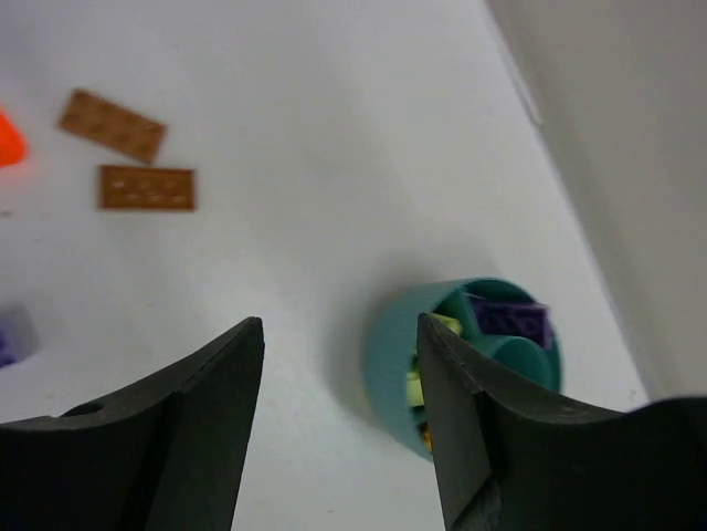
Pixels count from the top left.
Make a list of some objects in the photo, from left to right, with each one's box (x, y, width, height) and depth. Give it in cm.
1. orange object: [0, 111, 27, 56], 28.3 cm
2. purple block: [0, 322, 19, 46], 26.3 cm
3. brown rectangular block: [59, 88, 108, 77], 30.3 cm
4. brown rectangular block: [98, 165, 98, 45], 30.9 cm
5. teal cup: [362, 278, 199, 181], 32.7 cm
6. purple block: [469, 295, 83, 53], 33.8 cm

